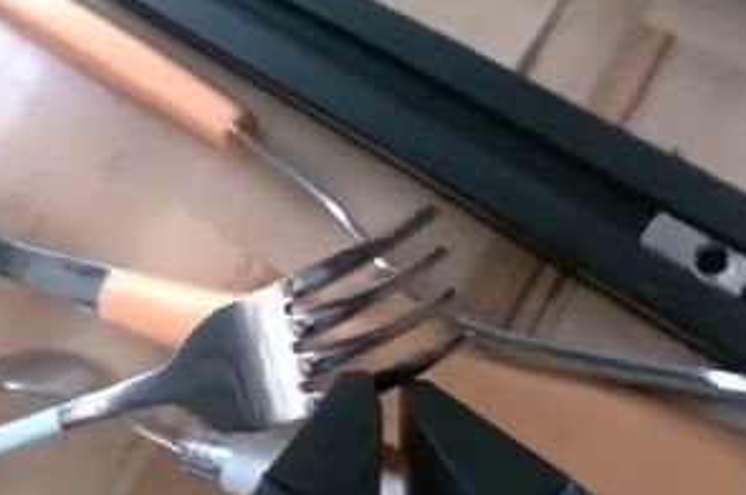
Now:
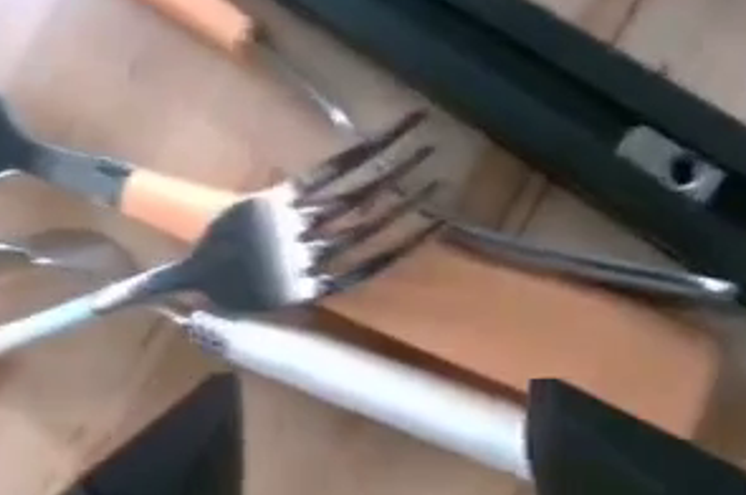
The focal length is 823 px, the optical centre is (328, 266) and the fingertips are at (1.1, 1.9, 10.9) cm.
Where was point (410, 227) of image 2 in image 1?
[432, 338]
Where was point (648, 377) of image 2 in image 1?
[688, 488]
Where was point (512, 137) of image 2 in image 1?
[520, 227]
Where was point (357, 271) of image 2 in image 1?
[370, 386]
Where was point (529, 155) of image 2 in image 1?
[539, 245]
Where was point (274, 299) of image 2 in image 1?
[265, 416]
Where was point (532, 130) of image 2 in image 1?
[543, 219]
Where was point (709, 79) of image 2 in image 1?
[723, 161]
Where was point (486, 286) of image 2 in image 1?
[503, 391]
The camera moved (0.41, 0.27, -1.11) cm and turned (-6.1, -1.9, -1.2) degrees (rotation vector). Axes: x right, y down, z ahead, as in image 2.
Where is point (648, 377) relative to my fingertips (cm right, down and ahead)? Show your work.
Match in image 1: (688, 488)
Lens distortion: small
Without the rotation = (688, 488) rotated by (6.1, 1.9, 1.2) degrees = (708, 407)
Parallax in x = 708 - 648 = 60 px
Pixels from centre = 708 - 328 = 380 px
Depth = (focal length * move right - pixels from centre * move ahead) / parallax = (823 * 0.41 - 380 * (-1.11)) / 60 = (337.43 - (-421.8)) / 60 = 759.23 / 60 = 12.7 cm
Right of the camera = (x - centre x) * depth / focal length = (648 - 328) * 12.7 / 823 = 4.9 cm
Down from the camera = (y - centre y) * depth / focal length = (377 - 266) * 12.7 / 823 = 1.7 cm
Offset = (right, down, depth) - fingertips = (4.9, 1.7, 12.7) - (1.1, 1.9, 10.9) = (3.8, -0.2, 1.8) cm
Between the fingers? no
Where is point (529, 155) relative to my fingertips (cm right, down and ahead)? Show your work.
Match in image 1: (539, 245)
Lens distortion: small
Without the rotation = (539, 245) rotated by (6.1, 1.9, 1.2) degrees = (572, 161)
Parallax in x = 572 - 529 = 43 px
Pixels from centre = 572 - 328 = 244 px
Depth = (focal length * move right - pixels from centre * move ahead) / parallax = (823 * 0.41 - 244 * (-1.11)) / 43 = (337.43 - (-270.84)) / 43 = 608.27 / 43 = 14.1 cm
Right of the camera = (x - centre x) * depth / focal length = (529 - 328) * 14.1 / 823 = 3.4 cm
Down from the camera = (y - centre y) * depth / focal length = (155 - 266) * 14.1 / 823 = -1.9 cm
Offset = (right, down, depth) - fingertips = (3.4, -1.9, 14.1) - (1.1, 1.9, 10.9) = (2.3, -3.8, 3.2) cm
Between the fingers? no
